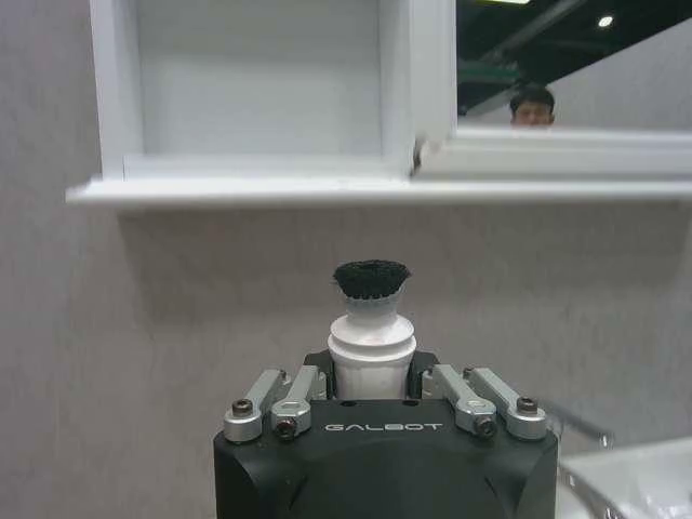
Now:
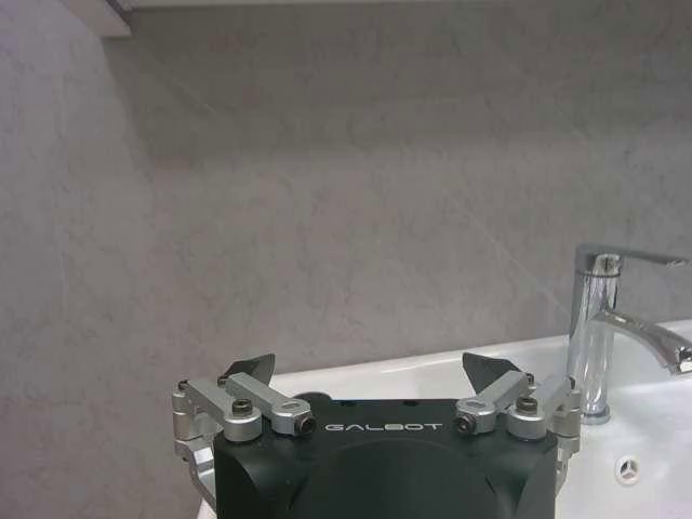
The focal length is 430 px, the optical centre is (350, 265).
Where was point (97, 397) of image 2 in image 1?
out of view
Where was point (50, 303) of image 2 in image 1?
[42, 449]
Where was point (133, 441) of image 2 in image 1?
out of view
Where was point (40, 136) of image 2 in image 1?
[50, 297]
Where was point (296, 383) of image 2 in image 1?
out of view
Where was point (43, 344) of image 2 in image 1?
[30, 490]
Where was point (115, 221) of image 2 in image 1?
[114, 372]
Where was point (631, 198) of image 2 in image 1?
[571, 347]
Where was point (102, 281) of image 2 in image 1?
[96, 428]
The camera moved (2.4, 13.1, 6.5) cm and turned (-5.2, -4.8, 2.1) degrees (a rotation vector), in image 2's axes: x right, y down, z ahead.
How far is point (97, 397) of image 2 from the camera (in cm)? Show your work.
In image 1: out of view, so can't triangulate
Depth by eye ≈ 46.7 cm
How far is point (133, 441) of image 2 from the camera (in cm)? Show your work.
In image 1: out of view, so can't triangulate
Depth by eye ≈ 48.0 cm
